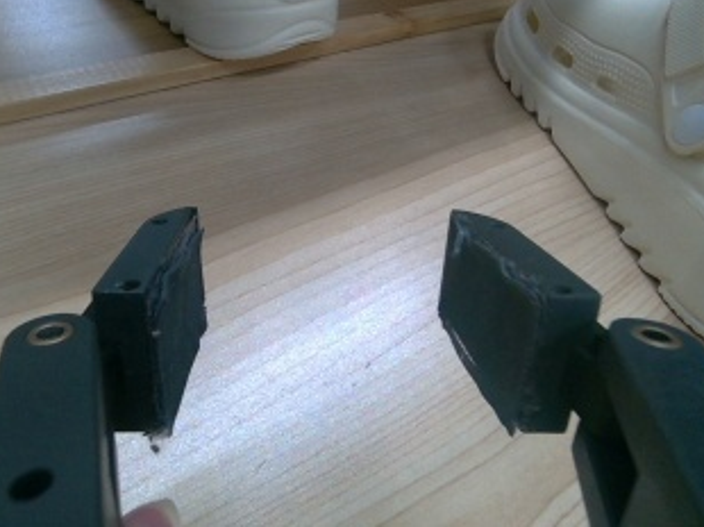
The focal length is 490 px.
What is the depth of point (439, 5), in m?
0.34
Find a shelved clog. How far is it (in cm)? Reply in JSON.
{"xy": [244, 10], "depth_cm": 23.1}
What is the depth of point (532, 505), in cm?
14.8
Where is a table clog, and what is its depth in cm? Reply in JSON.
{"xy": [650, 128], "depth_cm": 21.7}
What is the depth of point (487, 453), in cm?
15.6
